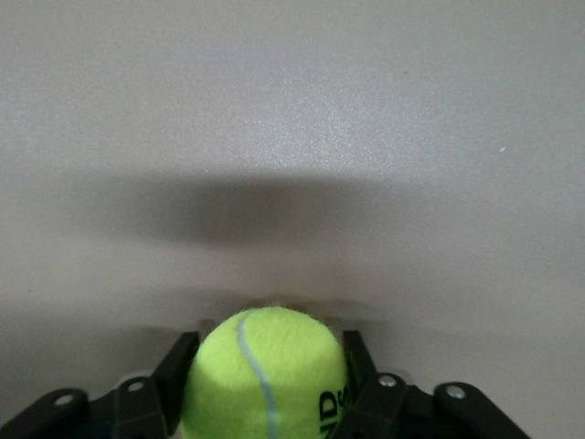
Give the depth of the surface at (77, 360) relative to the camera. 16.6 centimetres.
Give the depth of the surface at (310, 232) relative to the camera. 15.7 centimetres.
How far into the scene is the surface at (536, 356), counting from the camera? 16.3 centimetres.
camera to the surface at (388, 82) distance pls 14.8 centimetres.
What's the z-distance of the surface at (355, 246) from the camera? 15.7 centimetres.
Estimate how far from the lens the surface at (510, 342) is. 16.2 centimetres.
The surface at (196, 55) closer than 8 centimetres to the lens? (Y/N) N.
